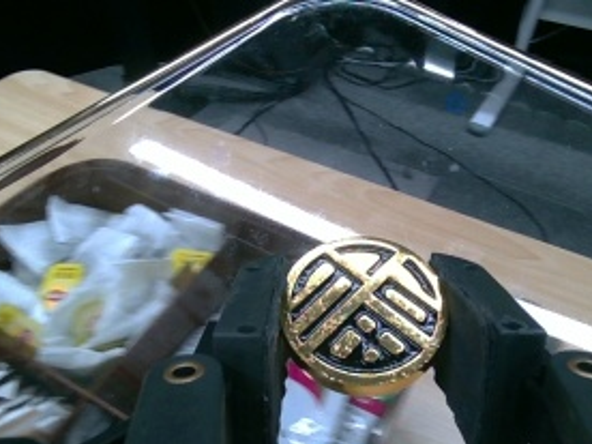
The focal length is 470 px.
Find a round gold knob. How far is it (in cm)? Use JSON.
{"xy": [363, 301], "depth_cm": 9.1}
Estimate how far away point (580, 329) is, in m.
0.301
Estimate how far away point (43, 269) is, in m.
0.267
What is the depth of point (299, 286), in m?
0.093
